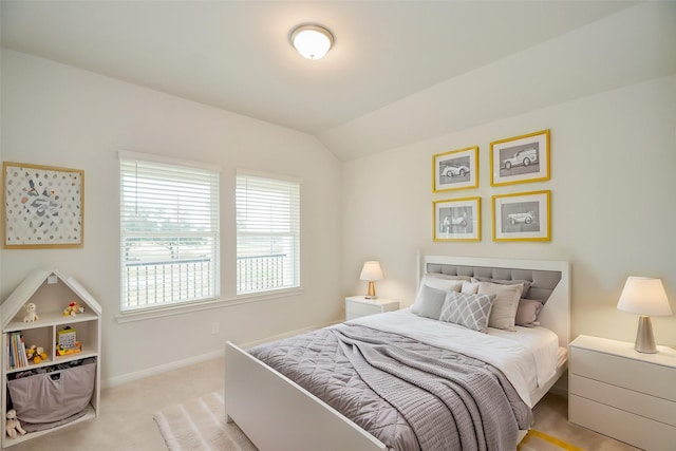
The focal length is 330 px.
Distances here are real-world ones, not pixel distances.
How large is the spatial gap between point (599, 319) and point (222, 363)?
11.4 ft

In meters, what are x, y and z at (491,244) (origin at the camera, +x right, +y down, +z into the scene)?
(1.55, 0.19, 3.27)

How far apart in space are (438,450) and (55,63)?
3814mm

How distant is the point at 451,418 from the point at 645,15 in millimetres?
2676

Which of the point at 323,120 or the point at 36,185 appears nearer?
the point at 36,185

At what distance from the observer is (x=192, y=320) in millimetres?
3410

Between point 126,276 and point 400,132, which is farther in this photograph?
point 400,132

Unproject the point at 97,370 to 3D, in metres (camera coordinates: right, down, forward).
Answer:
(-1.82, 1.09, 2.46)

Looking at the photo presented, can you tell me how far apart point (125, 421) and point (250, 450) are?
104 cm

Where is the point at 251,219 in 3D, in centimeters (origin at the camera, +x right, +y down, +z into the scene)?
(-104, -8, 391)

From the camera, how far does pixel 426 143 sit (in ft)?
12.6

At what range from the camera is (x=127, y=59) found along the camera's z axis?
2619 millimetres

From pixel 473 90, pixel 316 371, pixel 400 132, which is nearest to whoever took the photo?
pixel 316 371

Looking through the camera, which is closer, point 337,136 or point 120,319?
point 120,319

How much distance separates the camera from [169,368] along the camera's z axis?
322 centimetres

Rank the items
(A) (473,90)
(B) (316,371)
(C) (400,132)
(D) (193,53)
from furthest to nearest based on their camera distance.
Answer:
(C) (400,132) → (A) (473,90) → (D) (193,53) → (B) (316,371)

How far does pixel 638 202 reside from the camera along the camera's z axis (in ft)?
8.04

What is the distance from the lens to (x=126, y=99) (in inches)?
118

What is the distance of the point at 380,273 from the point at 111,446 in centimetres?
300

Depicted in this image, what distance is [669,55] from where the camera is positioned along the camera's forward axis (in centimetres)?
222

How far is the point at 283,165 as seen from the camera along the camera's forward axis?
4195 mm

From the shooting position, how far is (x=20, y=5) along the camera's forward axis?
204cm

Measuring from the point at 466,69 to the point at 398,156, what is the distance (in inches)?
58.1
